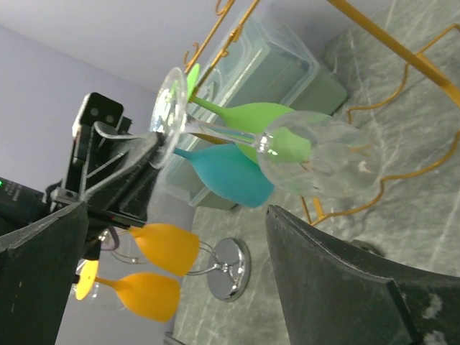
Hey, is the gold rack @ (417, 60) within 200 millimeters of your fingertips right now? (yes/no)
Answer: no
